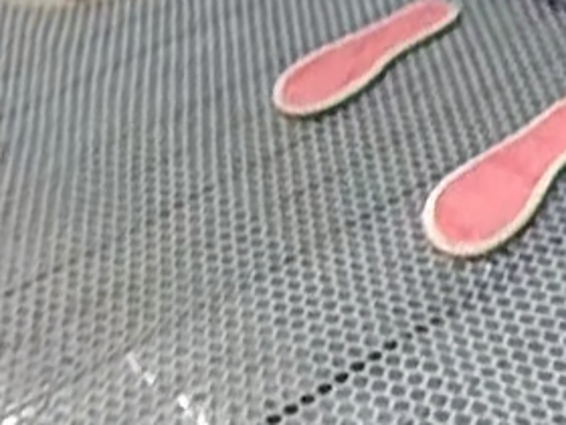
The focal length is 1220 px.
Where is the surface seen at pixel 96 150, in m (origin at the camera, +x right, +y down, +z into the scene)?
(-0.165, -0.054, 1.107)

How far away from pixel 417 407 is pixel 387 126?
32.9 cm

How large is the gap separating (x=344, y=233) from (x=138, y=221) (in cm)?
17.5

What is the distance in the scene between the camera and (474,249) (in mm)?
920

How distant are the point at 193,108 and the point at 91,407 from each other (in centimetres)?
37.3

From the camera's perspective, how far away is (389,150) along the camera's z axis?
1.032 meters

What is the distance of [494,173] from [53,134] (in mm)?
412

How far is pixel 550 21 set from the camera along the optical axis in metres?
1.148

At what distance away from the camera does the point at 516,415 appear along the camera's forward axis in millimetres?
777

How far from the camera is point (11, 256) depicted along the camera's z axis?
1.007 metres

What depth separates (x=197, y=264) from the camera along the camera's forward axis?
3.159 ft

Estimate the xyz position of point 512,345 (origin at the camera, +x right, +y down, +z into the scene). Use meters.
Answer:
(0.159, 0.092, 0.836)

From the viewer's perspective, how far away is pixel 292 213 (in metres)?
0.994

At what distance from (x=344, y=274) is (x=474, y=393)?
170mm

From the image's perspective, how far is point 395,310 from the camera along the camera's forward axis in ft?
2.898

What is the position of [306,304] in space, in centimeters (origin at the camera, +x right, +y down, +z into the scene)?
(1.7, 6.9, 90.9)

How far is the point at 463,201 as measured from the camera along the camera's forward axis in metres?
0.962

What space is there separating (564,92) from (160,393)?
17.80 inches
